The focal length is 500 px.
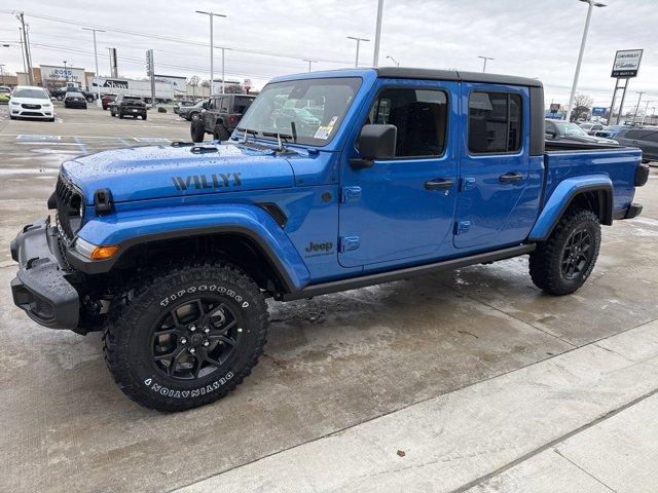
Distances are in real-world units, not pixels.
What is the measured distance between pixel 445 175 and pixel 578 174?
172 cm

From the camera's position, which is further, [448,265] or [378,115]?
[448,265]

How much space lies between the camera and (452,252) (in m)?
3.82

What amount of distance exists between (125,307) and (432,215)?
209cm

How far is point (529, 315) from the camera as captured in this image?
14.1ft

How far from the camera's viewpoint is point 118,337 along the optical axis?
8.11 ft

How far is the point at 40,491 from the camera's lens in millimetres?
2164

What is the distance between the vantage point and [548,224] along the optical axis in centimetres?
427

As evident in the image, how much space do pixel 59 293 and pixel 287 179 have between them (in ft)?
4.27

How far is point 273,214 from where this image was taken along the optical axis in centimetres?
284

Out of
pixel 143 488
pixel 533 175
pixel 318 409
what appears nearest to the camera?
pixel 143 488

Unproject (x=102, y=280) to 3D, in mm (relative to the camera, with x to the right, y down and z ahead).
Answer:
(-1277, 194, 2803)

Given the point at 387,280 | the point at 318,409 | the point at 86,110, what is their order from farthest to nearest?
the point at 86,110, the point at 387,280, the point at 318,409

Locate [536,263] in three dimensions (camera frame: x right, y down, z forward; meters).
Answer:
(1.93, 0.16, 4.63)

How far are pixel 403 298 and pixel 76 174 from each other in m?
2.92

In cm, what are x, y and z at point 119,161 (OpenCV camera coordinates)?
(-115, -47, 273)

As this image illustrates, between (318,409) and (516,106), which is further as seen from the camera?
(516,106)

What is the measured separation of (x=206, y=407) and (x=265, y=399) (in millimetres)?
343

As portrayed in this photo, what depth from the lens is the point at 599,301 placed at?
186 inches

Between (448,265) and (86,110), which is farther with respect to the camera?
(86,110)

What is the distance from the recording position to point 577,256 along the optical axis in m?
4.74

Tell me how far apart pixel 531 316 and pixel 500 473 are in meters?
2.17

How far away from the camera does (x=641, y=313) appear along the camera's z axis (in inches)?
176
